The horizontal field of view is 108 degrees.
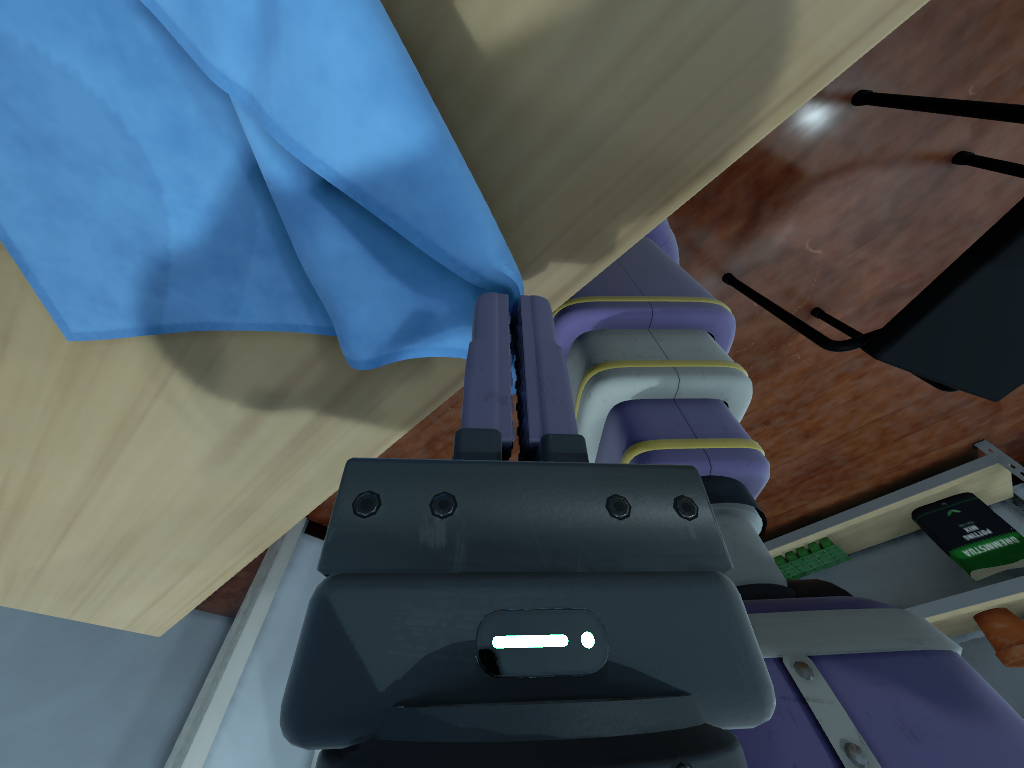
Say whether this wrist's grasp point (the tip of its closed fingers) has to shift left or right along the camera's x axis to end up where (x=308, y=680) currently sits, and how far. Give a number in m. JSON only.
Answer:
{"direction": "left", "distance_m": 0.026}

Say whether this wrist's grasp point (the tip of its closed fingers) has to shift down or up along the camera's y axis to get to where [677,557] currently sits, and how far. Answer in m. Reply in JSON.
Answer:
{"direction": "down", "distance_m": 0.054}

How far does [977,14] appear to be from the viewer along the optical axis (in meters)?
0.70

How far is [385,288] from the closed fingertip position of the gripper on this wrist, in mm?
61

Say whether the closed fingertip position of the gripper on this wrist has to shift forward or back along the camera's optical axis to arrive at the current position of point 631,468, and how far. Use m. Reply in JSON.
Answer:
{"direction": "back", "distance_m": 0.055}

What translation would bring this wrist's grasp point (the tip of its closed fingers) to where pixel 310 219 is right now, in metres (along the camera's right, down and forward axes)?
(-0.074, -0.037, 0.010)

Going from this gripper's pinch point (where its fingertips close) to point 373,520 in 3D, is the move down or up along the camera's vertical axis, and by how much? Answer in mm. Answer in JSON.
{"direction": "down", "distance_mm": 47}

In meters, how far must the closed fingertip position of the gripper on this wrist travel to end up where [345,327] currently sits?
0.08

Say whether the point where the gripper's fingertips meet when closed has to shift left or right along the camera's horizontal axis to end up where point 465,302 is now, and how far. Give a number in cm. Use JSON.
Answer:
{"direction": "left", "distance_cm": 1.9}

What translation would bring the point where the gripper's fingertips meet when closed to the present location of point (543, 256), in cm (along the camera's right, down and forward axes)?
(1.6, -3.9, 5.7)

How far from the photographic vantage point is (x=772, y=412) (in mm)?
1333

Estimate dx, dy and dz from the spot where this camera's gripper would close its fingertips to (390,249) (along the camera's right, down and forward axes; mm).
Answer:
(-48, -29, 20)

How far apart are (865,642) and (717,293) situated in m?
0.96

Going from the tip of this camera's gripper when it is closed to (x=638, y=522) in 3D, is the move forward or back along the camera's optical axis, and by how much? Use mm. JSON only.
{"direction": "back", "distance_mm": 61}

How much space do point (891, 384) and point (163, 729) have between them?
3388 mm

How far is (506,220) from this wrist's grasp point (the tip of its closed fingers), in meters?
0.07

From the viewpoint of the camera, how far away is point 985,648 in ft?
4.71

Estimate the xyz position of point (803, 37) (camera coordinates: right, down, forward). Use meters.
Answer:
(0.108, -0.129, 0.139)

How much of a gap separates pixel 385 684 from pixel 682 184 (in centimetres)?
19.9

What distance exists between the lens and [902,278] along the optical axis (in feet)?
3.38
